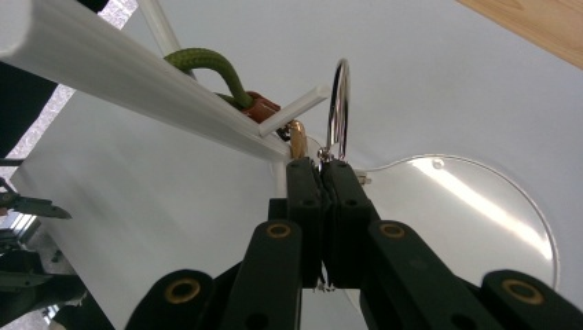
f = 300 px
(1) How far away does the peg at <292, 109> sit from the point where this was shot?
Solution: 14.8 centimeters.
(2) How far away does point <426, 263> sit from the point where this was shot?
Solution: 6.0 centimeters.
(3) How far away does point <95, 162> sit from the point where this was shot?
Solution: 38.1 centimeters.
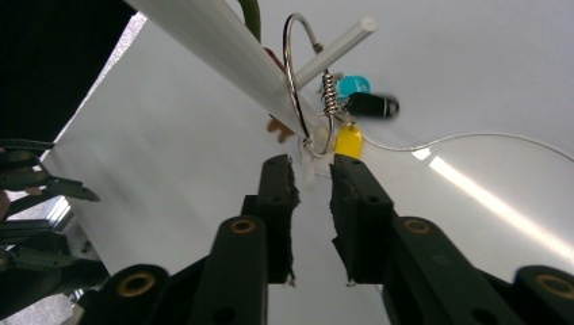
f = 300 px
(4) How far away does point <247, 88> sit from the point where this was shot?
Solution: 12.9 centimeters.
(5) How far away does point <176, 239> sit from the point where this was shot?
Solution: 32.7 centimeters.
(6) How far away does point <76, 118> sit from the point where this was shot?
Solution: 41.6 centimeters.
